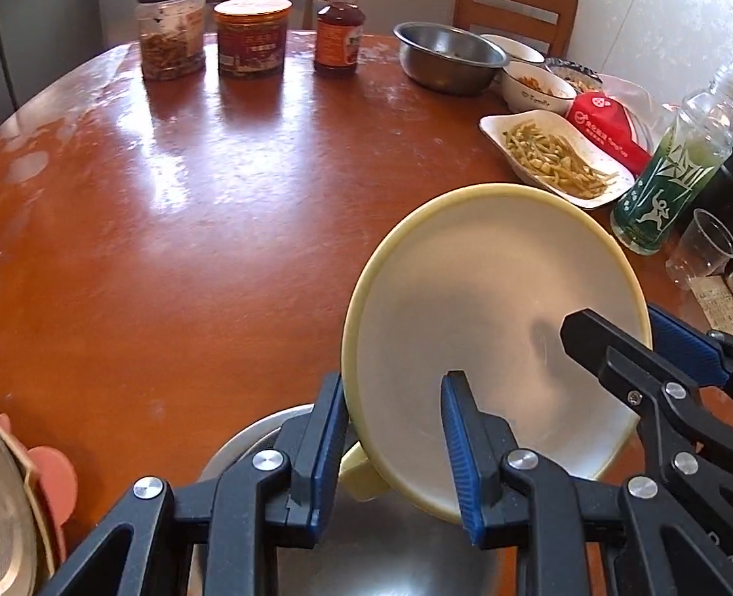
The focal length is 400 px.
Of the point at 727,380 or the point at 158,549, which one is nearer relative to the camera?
the point at 158,549

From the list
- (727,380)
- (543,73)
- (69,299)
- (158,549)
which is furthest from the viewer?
(543,73)

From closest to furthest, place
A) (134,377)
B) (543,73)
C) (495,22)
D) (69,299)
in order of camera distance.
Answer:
(134,377)
(69,299)
(543,73)
(495,22)

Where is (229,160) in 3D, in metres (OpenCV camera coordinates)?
(-0.134, -0.130, 0.356)

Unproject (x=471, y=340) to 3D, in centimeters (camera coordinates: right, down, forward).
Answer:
(3.9, 1.6, 14.6)

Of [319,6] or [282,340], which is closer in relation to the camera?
[282,340]

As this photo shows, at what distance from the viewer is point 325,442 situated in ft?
0.30

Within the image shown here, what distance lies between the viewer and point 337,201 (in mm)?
340

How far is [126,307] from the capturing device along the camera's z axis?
0.829ft

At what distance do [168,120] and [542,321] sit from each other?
43.4 cm

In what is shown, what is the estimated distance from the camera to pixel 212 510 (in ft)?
0.23

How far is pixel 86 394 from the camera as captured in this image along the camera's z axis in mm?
212

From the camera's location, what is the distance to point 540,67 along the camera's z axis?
49.4 centimetres

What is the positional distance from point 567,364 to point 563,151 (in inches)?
15.21

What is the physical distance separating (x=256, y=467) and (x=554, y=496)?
6.1cm

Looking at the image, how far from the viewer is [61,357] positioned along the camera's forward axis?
22.1 centimetres

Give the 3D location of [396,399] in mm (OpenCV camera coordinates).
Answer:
(9, 32, 123)

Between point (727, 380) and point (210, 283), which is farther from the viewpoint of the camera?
point (210, 283)

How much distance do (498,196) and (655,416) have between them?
3.37 inches

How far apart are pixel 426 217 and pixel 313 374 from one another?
0.508ft

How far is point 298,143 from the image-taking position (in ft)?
1.25

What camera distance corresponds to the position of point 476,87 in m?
0.48

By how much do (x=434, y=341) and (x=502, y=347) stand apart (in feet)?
0.10
